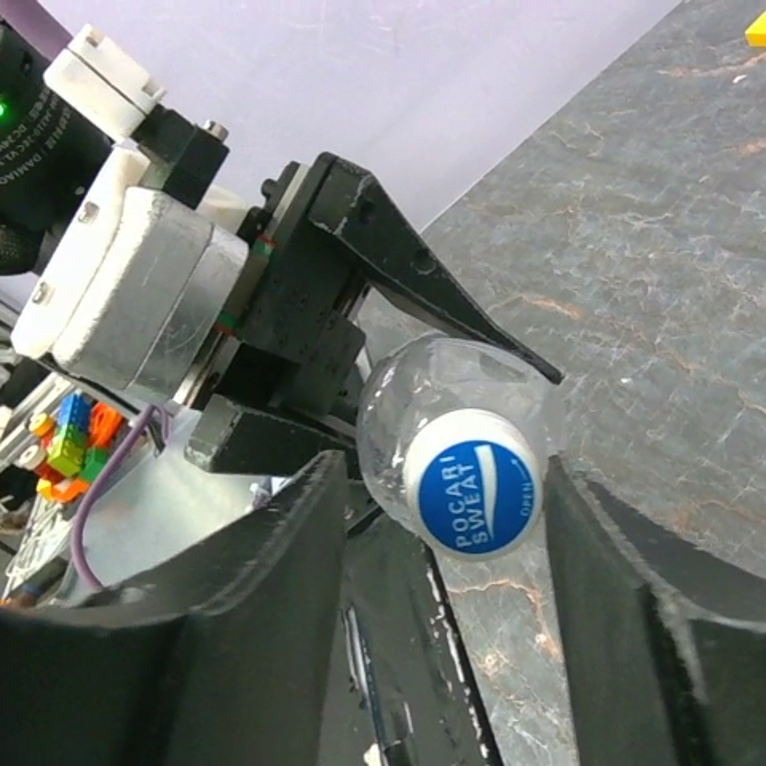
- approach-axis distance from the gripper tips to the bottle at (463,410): 15mm
